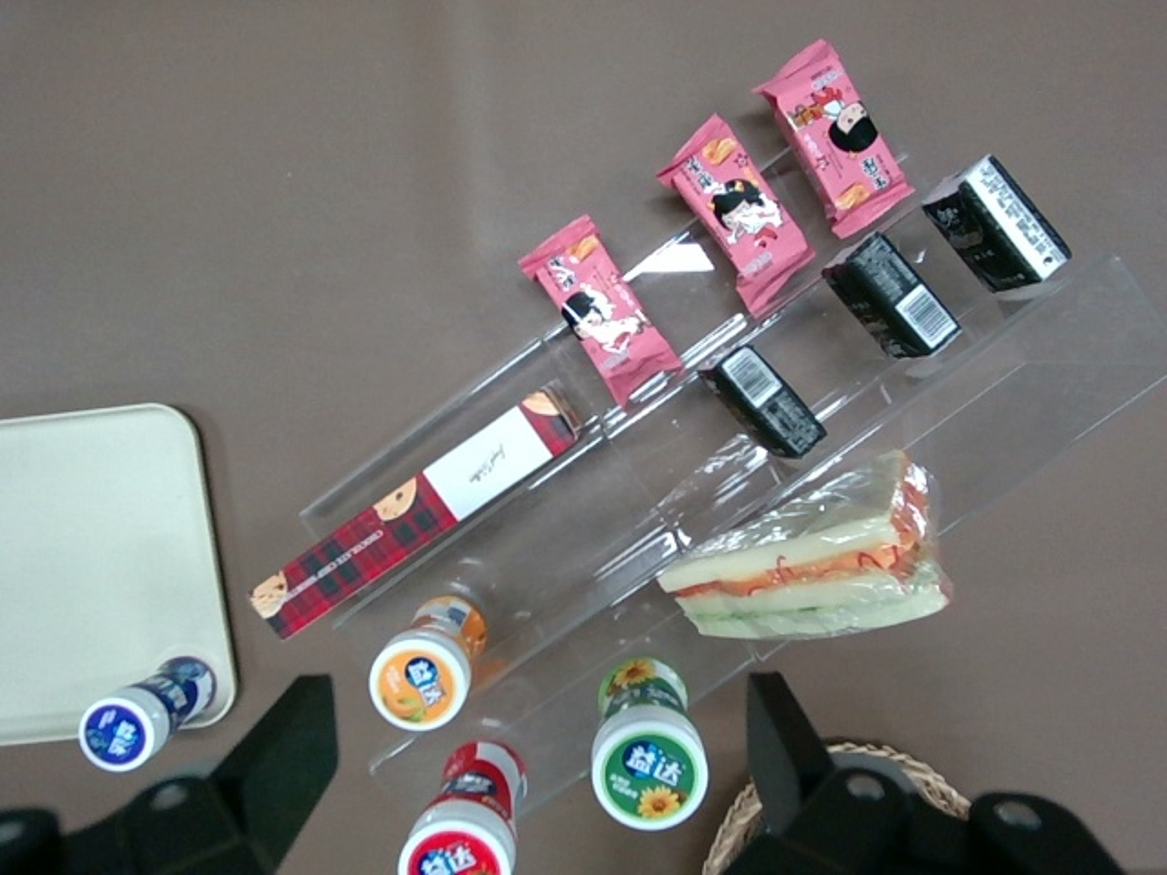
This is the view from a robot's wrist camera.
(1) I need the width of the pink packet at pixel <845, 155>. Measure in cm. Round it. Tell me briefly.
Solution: Probably around 5 cm.
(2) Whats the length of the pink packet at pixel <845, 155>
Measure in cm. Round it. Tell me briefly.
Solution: It's about 12 cm long.
